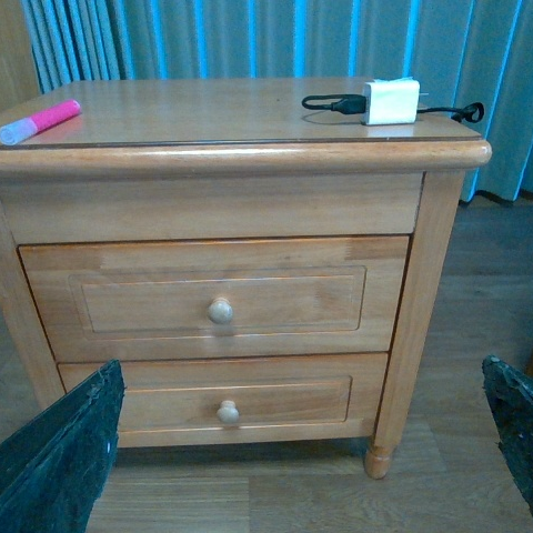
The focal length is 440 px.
- What left-right shift would put the TCP in line with the top drawer located at <204, 298> in millimeters? A rough figure will do. Answer in a sentence.
- Measured sideways from the fingers, the position of the top drawer located at <204, 298> is 66 mm to the left.
- What left-right shift would put the TCP in line with the white charger located at <392, 99> in millimeters? A rough figure will do. Answer in a sentence.
- Measured sideways from the fingers, the position of the white charger located at <392, 99> is 113 mm to the right.
- Compute the depth of the top drawer located at <204, 298> in camera coordinates. Use millimeters. A rough figure will do. Answer in a sentence.
- The estimated depth of the top drawer located at <204, 298> from the camera is 450 mm.
